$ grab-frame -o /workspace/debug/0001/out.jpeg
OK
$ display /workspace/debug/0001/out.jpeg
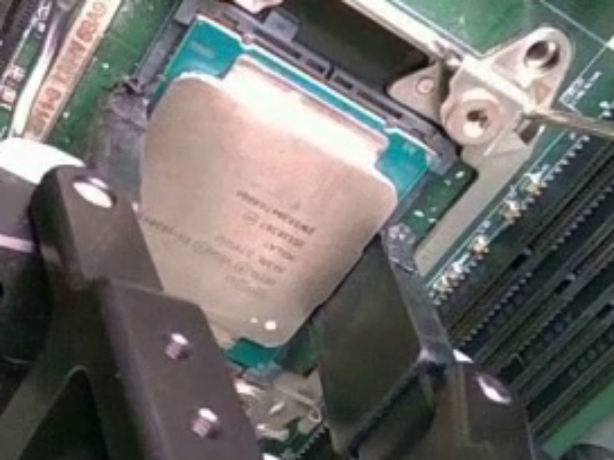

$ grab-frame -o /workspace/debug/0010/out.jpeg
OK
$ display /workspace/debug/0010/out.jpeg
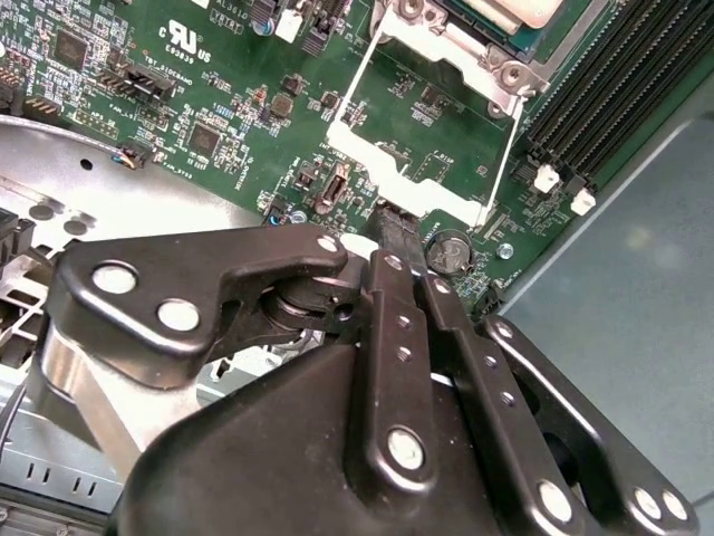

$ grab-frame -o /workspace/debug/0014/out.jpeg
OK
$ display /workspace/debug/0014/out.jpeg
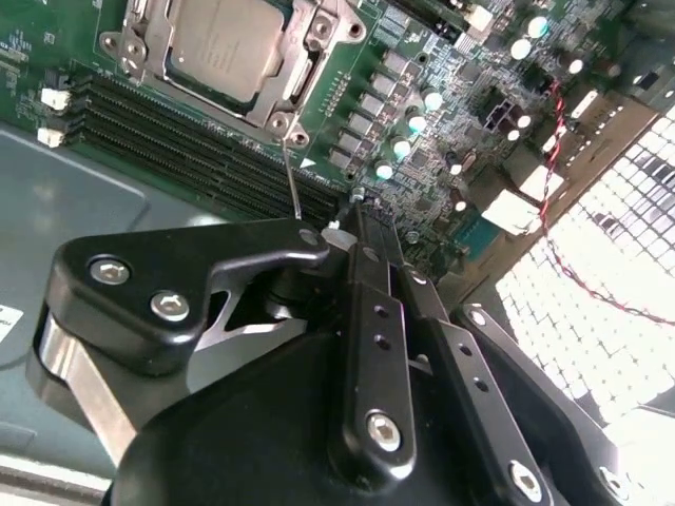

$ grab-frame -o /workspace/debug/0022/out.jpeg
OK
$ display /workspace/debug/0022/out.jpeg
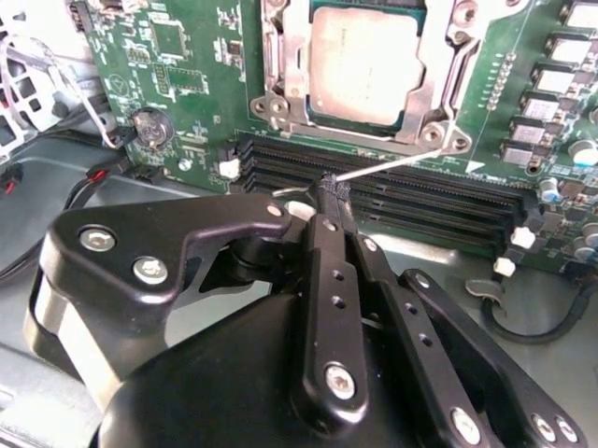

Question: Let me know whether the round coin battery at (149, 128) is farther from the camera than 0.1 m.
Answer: Yep

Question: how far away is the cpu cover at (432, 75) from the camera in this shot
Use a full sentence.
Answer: The cpu cover at (432, 75) lies at roughly 0.139 m from the camera.

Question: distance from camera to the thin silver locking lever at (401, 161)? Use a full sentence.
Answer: The image puts the thin silver locking lever at (401, 161) at a depth of 0.167 m.

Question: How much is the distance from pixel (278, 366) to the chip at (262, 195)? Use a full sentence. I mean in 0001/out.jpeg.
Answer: Taking depth into account, pixel (278, 366) and the chip at (262, 195) are 0.040 m apart.

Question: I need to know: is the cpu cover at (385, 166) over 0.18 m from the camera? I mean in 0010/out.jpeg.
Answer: Nope

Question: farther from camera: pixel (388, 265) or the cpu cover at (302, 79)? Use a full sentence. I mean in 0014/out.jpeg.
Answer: As for pixel (388, 265) and the cpu cover at (302, 79), the farther away is the cpu cover at (302, 79).

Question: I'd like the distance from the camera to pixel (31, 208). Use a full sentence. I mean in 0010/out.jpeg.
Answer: The distance between the lens and pixel (31, 208) is 0.221 m.

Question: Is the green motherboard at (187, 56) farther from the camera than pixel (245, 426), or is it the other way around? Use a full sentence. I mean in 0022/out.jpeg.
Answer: Of the green motherboard at (187, 56) and pixel (245, 426), the one sitting further away is the green motherboard at (187, 56).

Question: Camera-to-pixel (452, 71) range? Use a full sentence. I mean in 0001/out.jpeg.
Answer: In camera coordinates, pixel (452, 71) has a depth of 0.144 m.

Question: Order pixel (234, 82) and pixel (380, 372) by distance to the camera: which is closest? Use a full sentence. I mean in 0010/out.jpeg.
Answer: For pixel (234, 82) versus pixel (380, 372), closer to the camera is pixel (380, 372).

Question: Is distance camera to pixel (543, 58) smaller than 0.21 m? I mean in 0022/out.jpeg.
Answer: Yep

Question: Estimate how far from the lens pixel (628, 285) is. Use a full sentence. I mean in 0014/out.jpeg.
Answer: The z-distance from the camera to pixel (628, 285) is 0.147 m.

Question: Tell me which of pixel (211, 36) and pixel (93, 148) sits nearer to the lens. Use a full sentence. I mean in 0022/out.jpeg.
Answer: Of pixel (211, 36) and pixel (93, 148), the shallower in depth is pixel (211, 36).

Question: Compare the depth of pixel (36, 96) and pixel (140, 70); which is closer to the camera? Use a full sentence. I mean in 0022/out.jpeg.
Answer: Checking pixel (36, 96) against pixel (140, 70), the one with less depth is pixel (140, 70).

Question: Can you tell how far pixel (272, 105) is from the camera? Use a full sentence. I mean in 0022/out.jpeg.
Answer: From the lens, pixel (272, 105) is about 0.170 m away.

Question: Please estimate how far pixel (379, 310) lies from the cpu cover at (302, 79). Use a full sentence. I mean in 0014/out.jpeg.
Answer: Going straight from pixel (379, 310) to the cpu cover at (302, 79) covers 0.131 m.

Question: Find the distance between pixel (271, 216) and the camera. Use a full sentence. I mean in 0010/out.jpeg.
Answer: The estimated depth of pixel (271, 216) from the camera is 0.200 m.

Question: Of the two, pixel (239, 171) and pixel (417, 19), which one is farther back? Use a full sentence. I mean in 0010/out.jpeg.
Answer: Comparing pixel (417, 19) and pixel (239, 171), the more distant object is pixel (239, 171).

